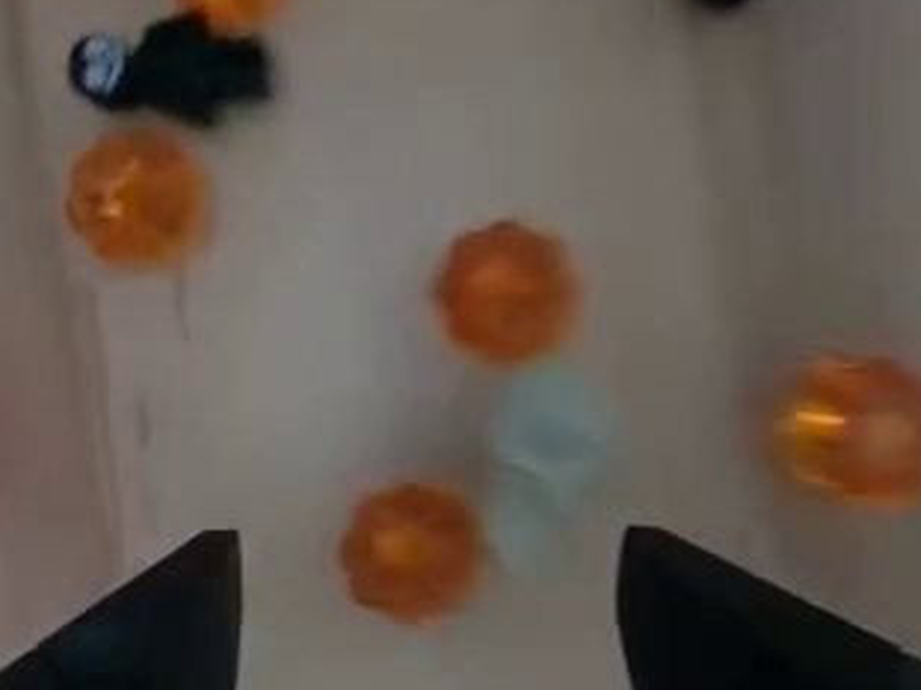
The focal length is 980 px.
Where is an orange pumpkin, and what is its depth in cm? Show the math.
Pixel: (410, 546)
Opposite edges: (339, 553), (481, 553)
Apparent size = 481 - 339 = 142 px
Actual size: about 2.4 cm
Depth = focal length * actual size / apparent size = 980 * 2.4 / 142 = 16.6 cm
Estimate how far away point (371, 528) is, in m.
0.168
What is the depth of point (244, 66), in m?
0.170
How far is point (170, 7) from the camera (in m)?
0.178
